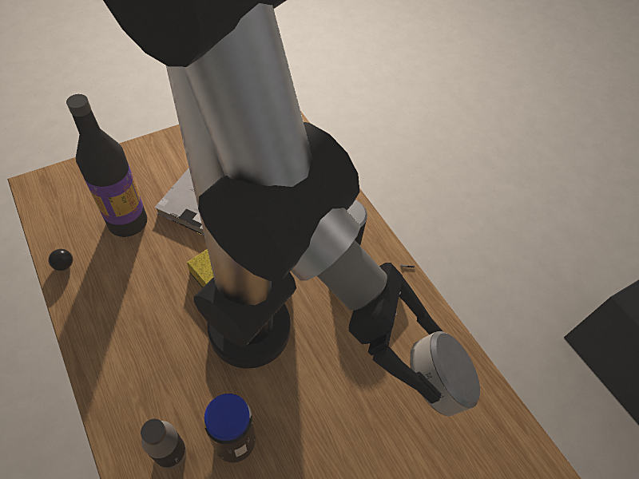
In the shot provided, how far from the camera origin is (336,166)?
467 millimetres

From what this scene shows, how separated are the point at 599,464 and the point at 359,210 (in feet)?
4.362

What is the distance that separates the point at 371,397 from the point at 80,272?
56.6cm

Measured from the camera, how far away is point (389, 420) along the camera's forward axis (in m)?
0.819

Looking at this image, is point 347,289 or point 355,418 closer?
point 347,289

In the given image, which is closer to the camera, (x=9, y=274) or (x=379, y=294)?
(x=379, y=294)

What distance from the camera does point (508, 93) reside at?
8.581ft

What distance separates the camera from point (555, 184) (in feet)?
7.504

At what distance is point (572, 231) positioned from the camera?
7.026 ft

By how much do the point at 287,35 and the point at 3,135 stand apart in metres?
1.475

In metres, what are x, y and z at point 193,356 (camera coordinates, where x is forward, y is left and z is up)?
(0.857, 0.211, -0.196)

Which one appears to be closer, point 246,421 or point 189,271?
point 246,421

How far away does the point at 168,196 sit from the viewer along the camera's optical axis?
1.013 metres

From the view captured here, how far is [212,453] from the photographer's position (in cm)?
77.5

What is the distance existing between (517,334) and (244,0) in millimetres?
1777

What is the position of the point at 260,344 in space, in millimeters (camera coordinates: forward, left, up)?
(839, 97, -173)

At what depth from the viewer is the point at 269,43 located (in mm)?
378
